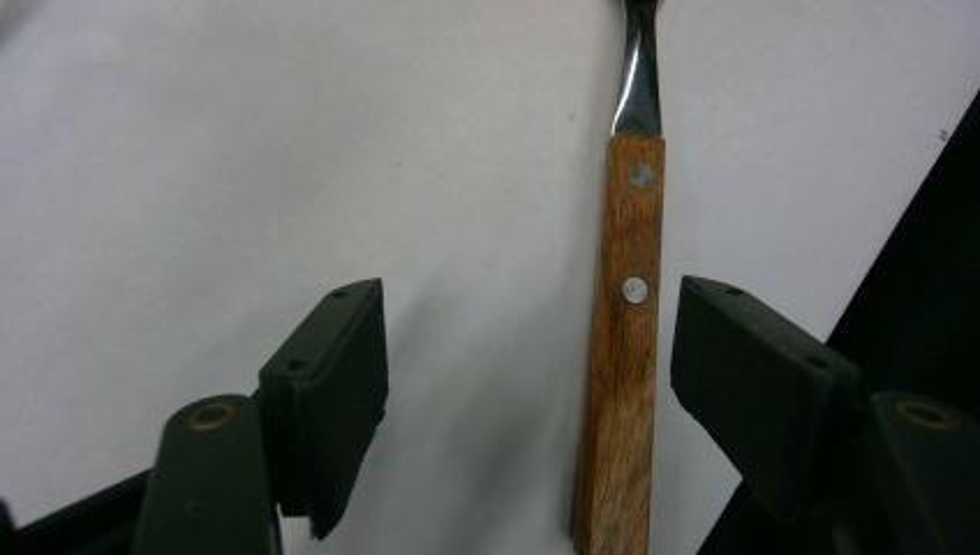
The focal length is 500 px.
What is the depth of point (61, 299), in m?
0.114
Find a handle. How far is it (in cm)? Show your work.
Pixel: (625, 348)
Edges: (593, 343), (655, 348)
Size in the image = √((655 - 593)² + (348 - 343)²) = 62 px
Actual size ≈ 1.4 cm
Distance from the camera = focal length · actual size / size in the image = 500 · 1.4 / 62 = 11.3 cm
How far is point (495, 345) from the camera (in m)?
0.123
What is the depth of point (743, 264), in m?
0.132
